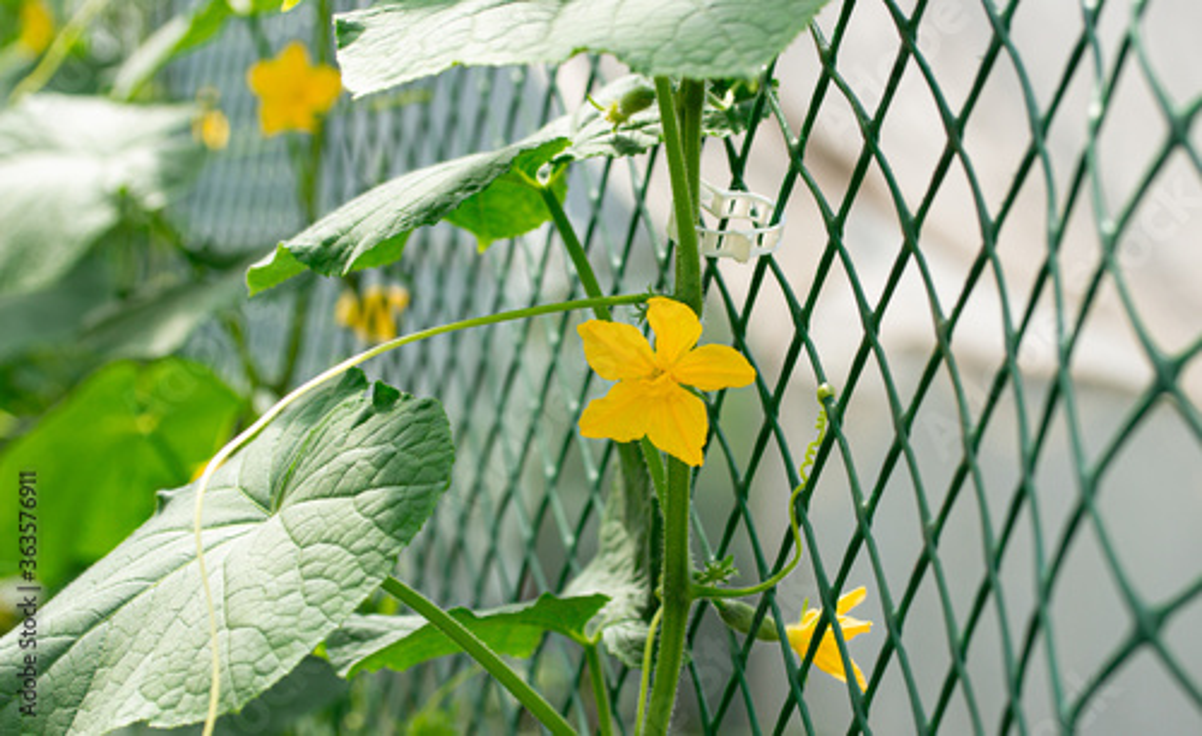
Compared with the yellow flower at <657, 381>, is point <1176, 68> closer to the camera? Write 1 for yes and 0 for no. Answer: 0
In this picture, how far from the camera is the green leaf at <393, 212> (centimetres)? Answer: The green leaf at <393, 212> sits about 46.7 cm away.
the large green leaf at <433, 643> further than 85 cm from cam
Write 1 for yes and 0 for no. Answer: 0
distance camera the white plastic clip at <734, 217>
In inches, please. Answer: Approximately 18.3 in.
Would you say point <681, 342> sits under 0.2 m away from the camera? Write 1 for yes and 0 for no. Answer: 0
